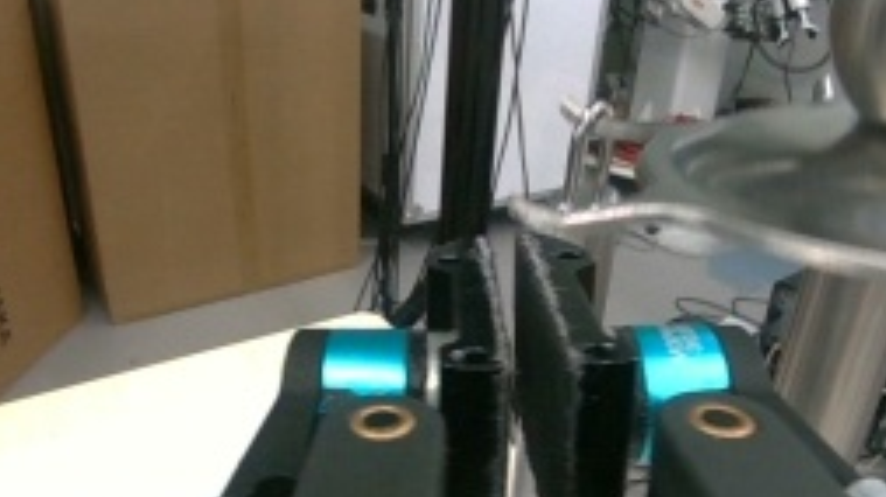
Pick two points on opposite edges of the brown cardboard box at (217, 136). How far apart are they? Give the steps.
Physical span: about 74.7 cm
Opposite edges: (75, 136), (358, 136)
Apparent span = 358 - 75 = 283 px
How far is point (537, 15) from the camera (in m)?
2.34
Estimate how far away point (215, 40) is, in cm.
181.8
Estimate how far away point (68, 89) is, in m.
1.70
